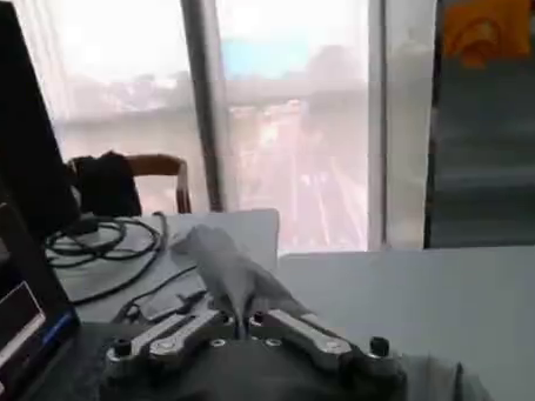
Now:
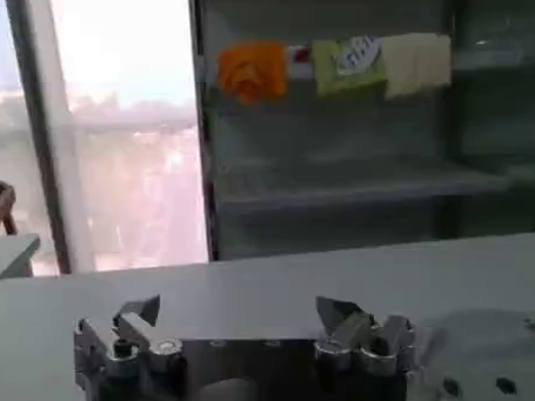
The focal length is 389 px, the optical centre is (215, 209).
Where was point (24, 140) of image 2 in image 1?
[188, 116]
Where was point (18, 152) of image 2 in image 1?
[181, 127]
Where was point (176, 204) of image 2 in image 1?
[338, 179]
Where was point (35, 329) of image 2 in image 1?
[377, 310]
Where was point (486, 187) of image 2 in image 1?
out of view
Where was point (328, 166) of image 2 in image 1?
out of view
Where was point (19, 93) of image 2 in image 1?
[185, 70]
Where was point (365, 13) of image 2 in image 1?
out of view
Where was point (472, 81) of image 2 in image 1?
out of view
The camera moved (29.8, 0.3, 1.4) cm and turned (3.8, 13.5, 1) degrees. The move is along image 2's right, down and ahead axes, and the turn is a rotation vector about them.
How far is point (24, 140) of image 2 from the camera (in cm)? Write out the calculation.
Same point in image 1: (188, 116)
Lens distortion: small
Corrected for the turn = (188, 116) rotated by (-3.8, -13.5, -1) degrees = (92, 141)
Shift in x = 92 - 24 = 68 px
Pixels from centre = 92 - 215 = -123 px
Depth = (focal length * move right - pixels from centre * move ahead) / shift = (389 * 29.8 - (-123) * 1.4) / 68 = (11592.2 - (-172.2)) / 68 = 11764.4 / 68 = 173.0 cm
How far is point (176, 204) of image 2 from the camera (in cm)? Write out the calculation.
Same point in image 1: (338, 179)
Lens distortion: small
Corrected for the turn = (338, 179) rotated by (-3.8, -13.5, -1) degrees = (242, 204)
Shift in x = 242 - 176 = 66 px
Pixels from centre = 242 - 215 = 27 px
Depth = (focal length * move right - pixels from centre * move ahead) / shift = (389 * 29.8 - 27 * 1.4) / 66 = (11592.2 - 37.8) / 66 = 11554.4 / 66 = 175.1 cm
